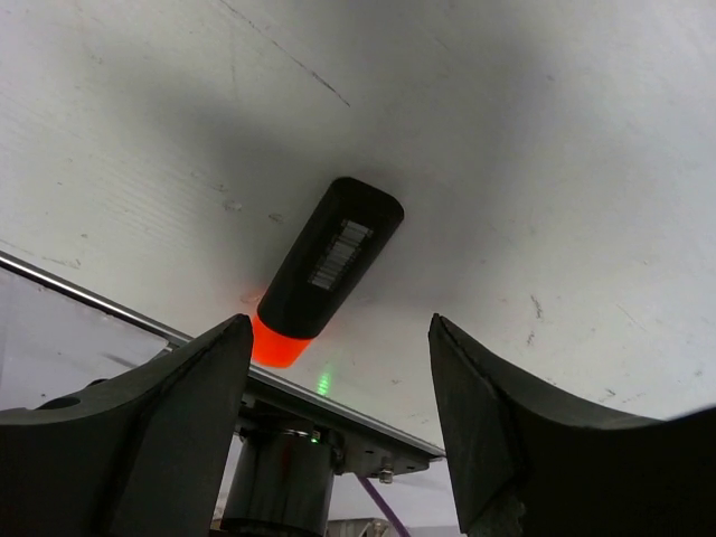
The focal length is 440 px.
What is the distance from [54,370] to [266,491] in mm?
165

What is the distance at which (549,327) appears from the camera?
0.174 m

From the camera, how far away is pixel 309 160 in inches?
4.90

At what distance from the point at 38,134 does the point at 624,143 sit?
16.4 cm

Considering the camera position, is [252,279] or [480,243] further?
[252,279]

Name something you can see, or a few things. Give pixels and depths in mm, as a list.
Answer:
- orange-ended highlighter (323,273): 143 mm

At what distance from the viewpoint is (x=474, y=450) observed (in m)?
0.093

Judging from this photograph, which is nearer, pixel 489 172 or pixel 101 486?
pixel 101 486

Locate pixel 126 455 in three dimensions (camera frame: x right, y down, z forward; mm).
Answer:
(-37, 29, 69)

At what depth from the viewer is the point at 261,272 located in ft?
0.558

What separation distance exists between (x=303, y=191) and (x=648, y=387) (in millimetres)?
184

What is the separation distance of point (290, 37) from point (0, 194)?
12.7 cm

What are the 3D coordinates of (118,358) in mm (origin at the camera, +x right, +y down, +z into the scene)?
(-139, 48, 252)

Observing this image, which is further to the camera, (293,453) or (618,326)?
(293,453)

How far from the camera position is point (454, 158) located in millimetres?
117

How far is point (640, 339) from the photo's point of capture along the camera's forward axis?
17.3cm

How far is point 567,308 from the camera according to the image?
6.41 inches

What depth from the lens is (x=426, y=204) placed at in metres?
0.132
